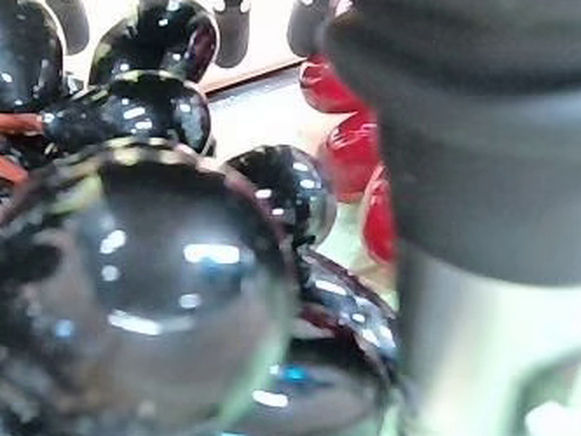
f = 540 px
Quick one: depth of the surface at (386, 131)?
About 7.3 cm.
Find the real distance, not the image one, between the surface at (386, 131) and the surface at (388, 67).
Best guess: 0.9 cm.
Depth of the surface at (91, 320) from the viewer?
It's about 7.1 cm away.
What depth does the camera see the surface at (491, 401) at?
Roughly 8.3 cm from the viewpoint.
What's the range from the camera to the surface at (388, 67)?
About 6.6 cm from the camera.
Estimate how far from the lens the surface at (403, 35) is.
Around 6.4 cm.
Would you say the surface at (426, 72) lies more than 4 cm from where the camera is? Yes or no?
Yes.
